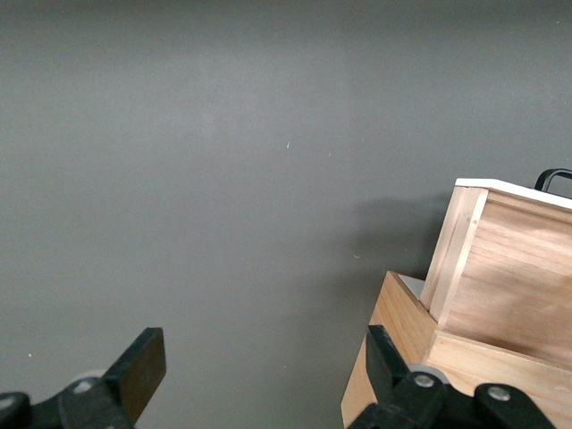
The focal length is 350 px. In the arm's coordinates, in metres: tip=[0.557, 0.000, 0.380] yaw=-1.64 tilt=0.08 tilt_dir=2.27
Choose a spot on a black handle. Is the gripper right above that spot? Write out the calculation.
Black handle: pixel (542, 182)
Spot straight below the gripper: (295, 223)
Offset right in the picture ≈ 0.277 m
Offset up in the picture ≈ 0.064 m
Picture right, in the arm's axes = (cos(yaw), sin(yaw)) = (cos(-1.64), sin(-1.64)) = (-0.069, -0.998)
Picture up, in the arm's axes = (-sin(yaw), cos(yaw)) = (0.998, -0.069)
Move = offset right · picture right + offset up · picture up = 0.277 · (-0.069, -0.998) + 0.064 · (0.998, -0.069) = (0.045, -0.281) m
Goal = tip + move = (0.557, 0.000) + (0.045, -0.281) = (0.602, -0.281) m
Length of the move = √(0.045² + (-0.281)²) = 0.285 m
Lined up (within 0.02 m)? 0.285 ≥ 0.02, so no
